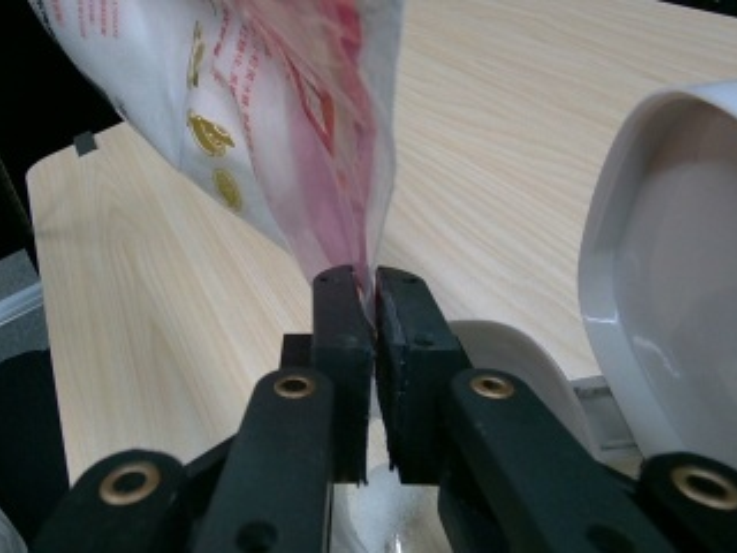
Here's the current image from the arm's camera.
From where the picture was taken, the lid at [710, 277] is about 0.10 m away.
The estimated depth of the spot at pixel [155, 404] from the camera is 0.27 m.
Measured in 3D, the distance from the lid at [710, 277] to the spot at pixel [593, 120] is 0.32 m.
